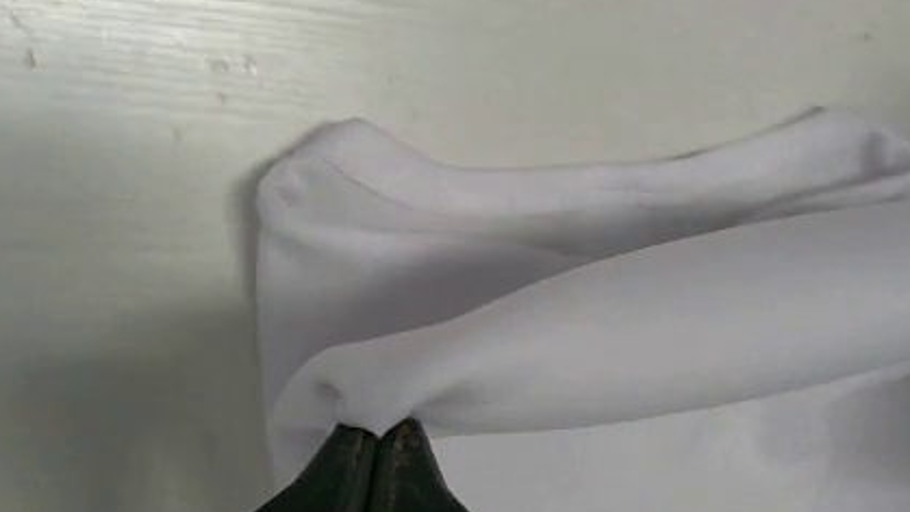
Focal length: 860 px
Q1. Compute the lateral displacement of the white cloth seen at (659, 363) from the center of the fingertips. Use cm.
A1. right by 6 cm

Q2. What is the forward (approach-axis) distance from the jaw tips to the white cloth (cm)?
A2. 3 cm

